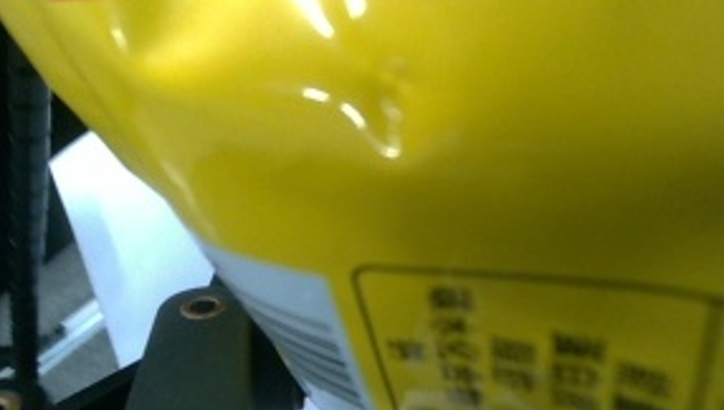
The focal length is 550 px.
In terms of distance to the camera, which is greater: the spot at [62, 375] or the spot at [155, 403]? the spot at [62, 375]
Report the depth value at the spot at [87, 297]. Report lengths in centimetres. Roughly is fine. approx. 126 cm
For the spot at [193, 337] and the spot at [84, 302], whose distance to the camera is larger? the spot at [84, 302]
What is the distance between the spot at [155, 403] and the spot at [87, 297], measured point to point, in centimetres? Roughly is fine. approx. 136 cm
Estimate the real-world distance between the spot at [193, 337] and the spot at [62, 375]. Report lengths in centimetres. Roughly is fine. approx. 128 cm
